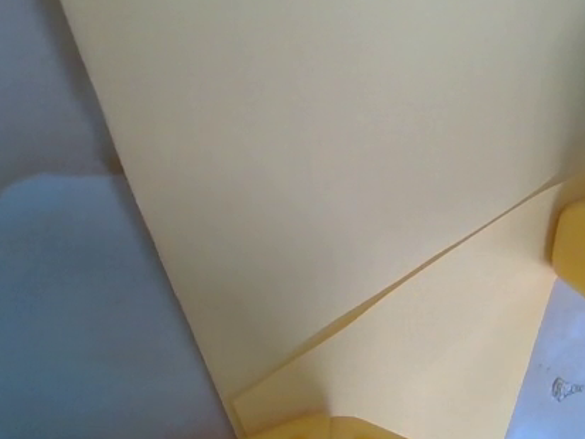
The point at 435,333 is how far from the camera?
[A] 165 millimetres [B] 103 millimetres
[B]
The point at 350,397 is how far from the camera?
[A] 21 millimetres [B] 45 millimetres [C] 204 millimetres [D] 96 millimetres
[D]
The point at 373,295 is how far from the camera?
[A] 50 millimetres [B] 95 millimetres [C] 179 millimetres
[B]
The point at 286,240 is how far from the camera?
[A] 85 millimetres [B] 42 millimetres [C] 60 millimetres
[A]
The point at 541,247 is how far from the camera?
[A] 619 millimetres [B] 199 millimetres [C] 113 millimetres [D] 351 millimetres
[C]
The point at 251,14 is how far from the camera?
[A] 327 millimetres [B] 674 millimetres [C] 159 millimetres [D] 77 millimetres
[D]
